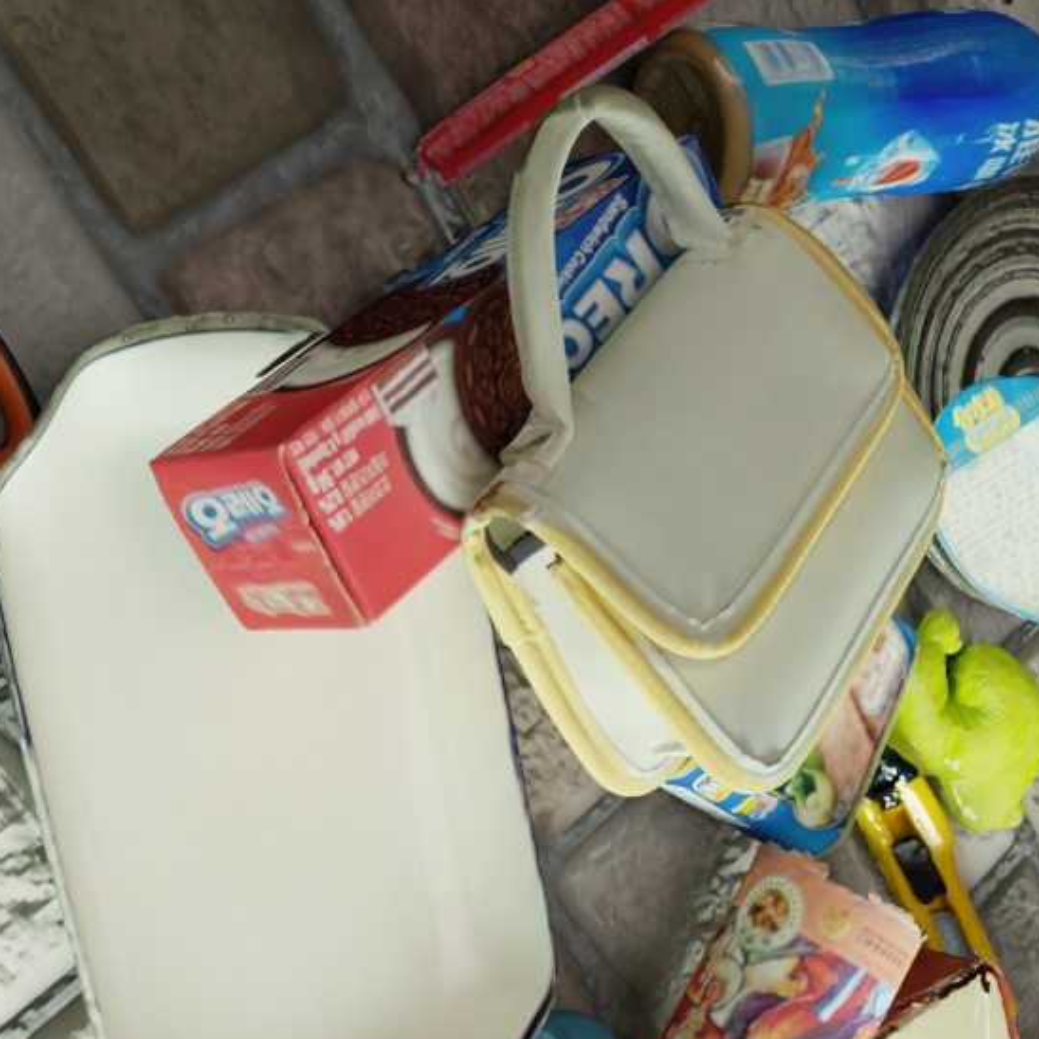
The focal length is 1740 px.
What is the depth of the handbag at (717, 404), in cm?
50.0
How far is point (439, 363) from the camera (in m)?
0.483
